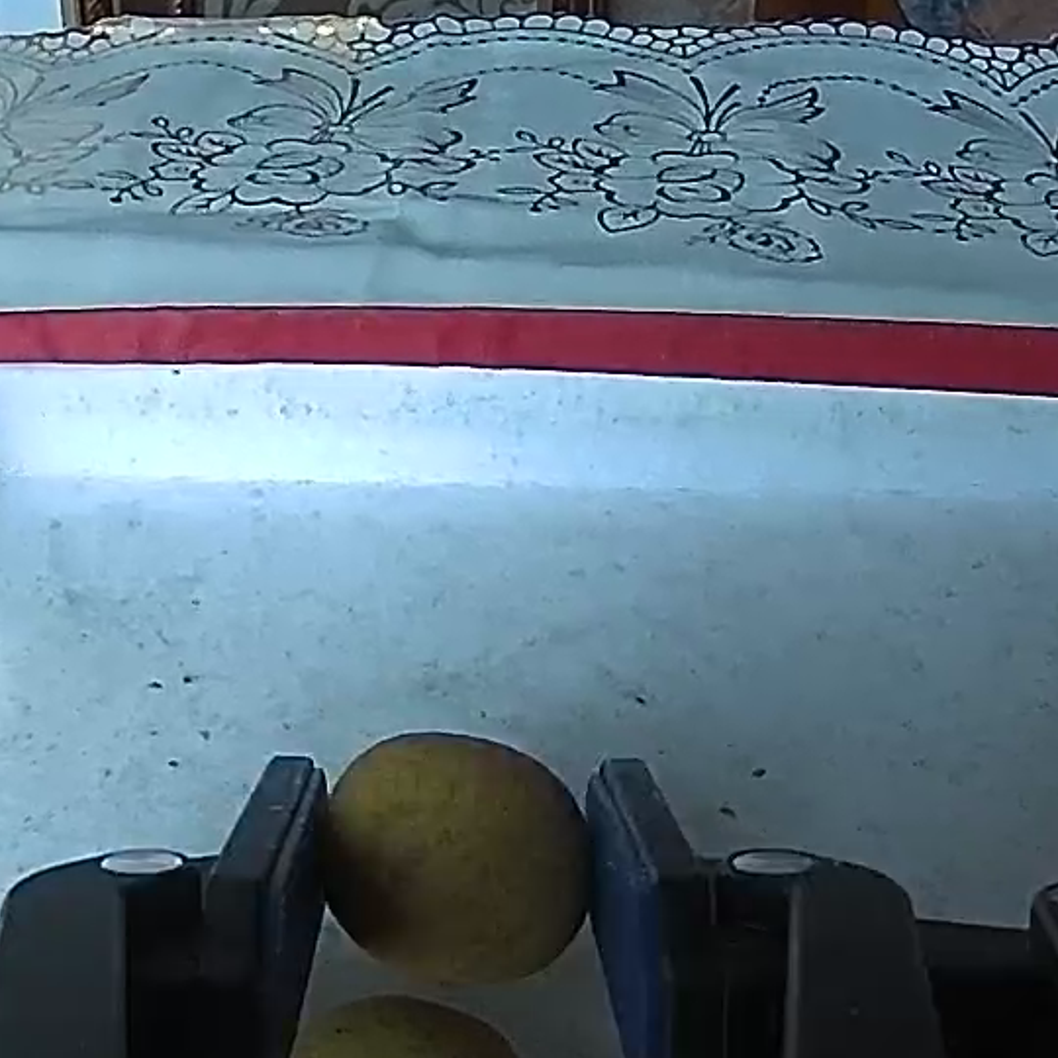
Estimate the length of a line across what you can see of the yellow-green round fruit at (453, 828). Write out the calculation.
Actual size ≈ 2.5 cm
Endpoints: (453, 735), (453, 984)
Size in pixels = 984 - 735 = 249 px
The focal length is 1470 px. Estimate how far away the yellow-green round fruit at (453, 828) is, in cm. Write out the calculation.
Distance = focal length * actual size / size in pixels = 1470 * 2.5 / 249 = 14.8 cm
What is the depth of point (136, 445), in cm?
27.4
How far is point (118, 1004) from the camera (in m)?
0.083
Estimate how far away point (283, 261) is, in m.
0.366
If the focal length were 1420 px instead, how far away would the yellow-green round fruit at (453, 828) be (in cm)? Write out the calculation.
Distance = focal length * actual size / size in pixels = 1420 * 2.5 / 249 = 14.3 cm
